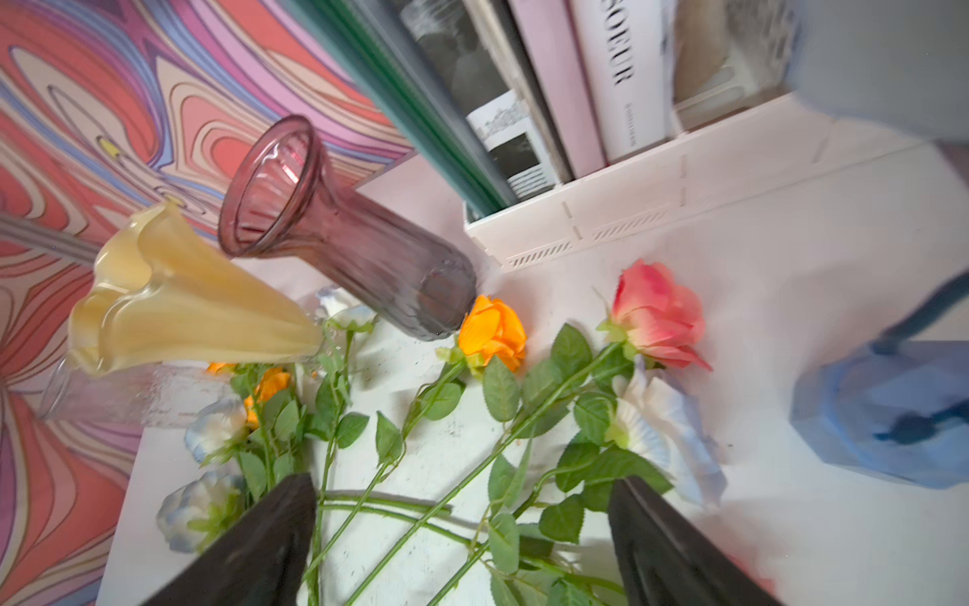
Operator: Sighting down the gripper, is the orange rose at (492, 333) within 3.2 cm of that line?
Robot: Nope
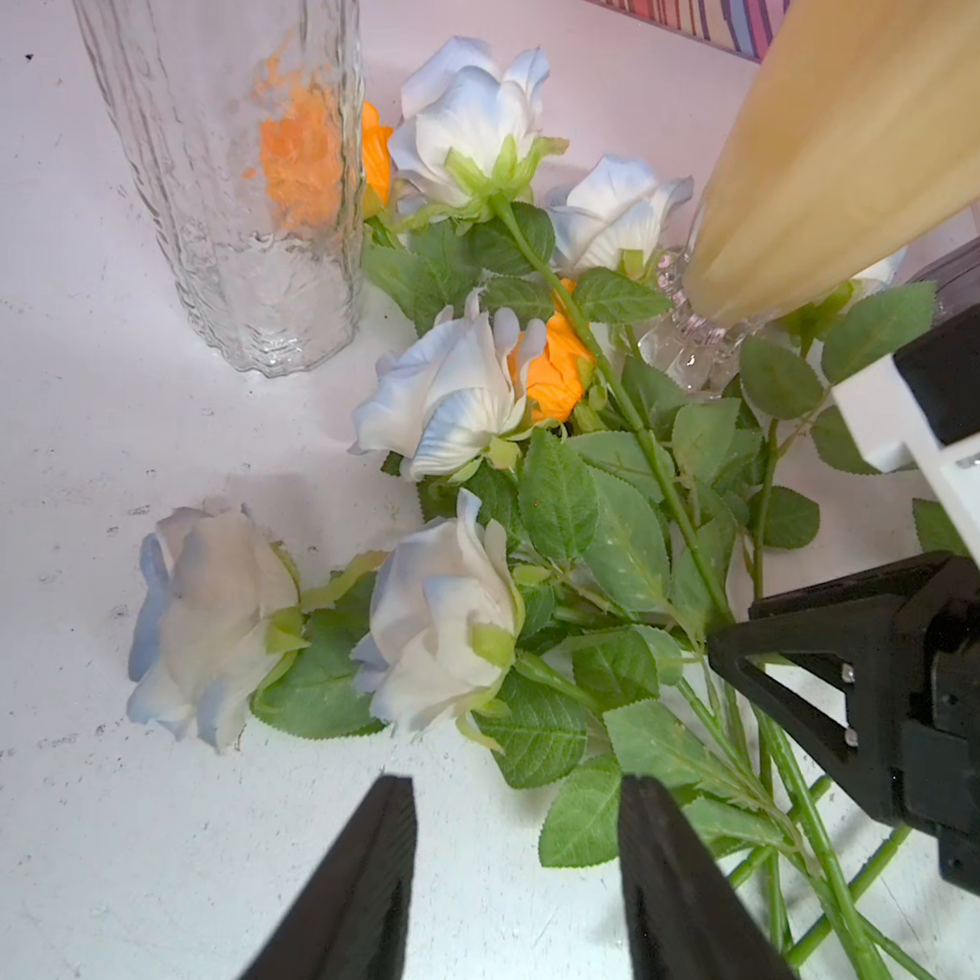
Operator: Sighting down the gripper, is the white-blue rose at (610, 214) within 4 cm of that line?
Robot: Nope
